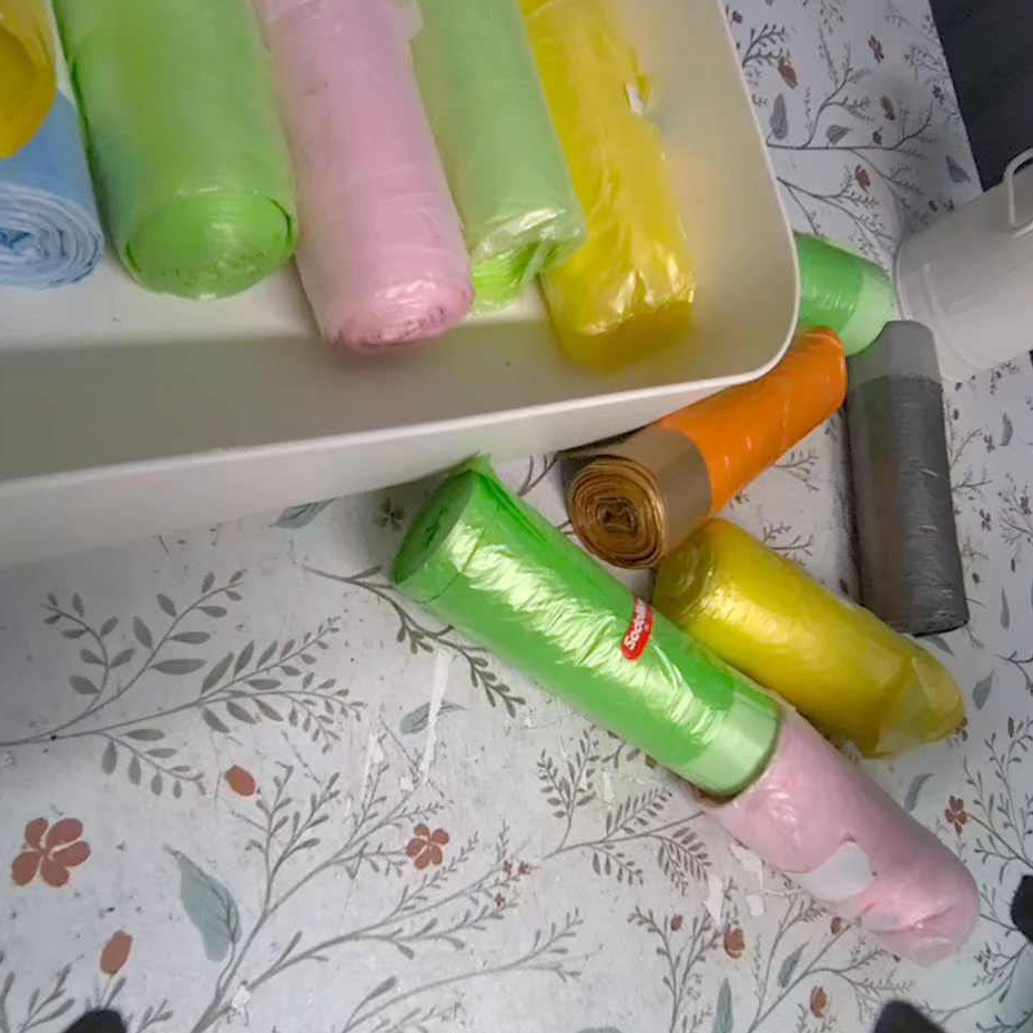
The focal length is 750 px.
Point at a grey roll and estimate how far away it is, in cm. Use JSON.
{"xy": [910, 569], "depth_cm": 35.2}
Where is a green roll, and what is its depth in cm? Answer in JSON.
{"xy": [488, 564], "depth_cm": 21.9}
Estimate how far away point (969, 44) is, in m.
0.56
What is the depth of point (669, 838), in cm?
29.3
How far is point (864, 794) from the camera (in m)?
0.28
